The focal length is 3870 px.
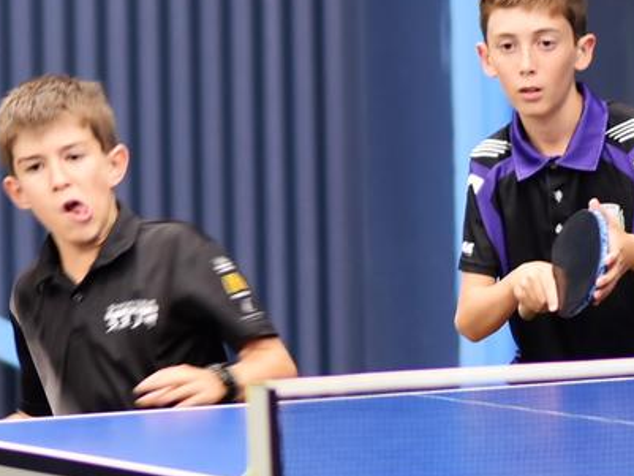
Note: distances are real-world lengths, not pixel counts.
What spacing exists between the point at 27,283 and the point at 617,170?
3.62 feet

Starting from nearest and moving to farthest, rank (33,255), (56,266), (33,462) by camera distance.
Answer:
(33,462) → (56,266) → (33,255)

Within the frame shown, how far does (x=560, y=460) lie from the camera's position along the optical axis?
16.6 feet

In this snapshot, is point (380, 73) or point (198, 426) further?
point (380, 73)

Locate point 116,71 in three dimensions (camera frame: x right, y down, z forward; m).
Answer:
(-0.56, -0.47, 10.83)

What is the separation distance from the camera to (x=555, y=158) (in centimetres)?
712

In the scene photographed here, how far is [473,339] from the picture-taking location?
706 centimetres

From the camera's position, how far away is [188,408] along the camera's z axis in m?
6.31

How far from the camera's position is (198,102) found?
36.1ft

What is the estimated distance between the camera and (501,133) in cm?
737

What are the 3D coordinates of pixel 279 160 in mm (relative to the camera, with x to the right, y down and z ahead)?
(-108, -221, 11046)

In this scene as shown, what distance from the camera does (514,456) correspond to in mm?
5120

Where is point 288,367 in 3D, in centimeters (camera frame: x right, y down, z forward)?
(-5, 22, 671)

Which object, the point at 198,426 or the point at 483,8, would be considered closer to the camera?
the point at 198,426

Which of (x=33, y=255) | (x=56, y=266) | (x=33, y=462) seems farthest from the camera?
(x=33, y=255)

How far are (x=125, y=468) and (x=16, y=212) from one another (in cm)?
593

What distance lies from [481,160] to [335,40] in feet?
12.3

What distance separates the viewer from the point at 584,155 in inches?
280

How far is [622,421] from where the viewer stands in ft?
18.8

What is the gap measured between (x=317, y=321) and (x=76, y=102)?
13.8 feet

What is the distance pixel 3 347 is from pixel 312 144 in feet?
3.83

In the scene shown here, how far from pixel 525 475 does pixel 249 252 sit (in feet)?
20.3

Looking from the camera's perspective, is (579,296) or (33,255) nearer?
(579,296)
